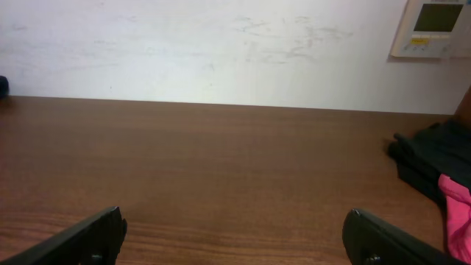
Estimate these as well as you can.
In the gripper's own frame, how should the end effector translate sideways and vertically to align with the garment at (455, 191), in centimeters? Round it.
Right 31 cm, down 14 cm
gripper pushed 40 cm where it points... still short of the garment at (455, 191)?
Nope
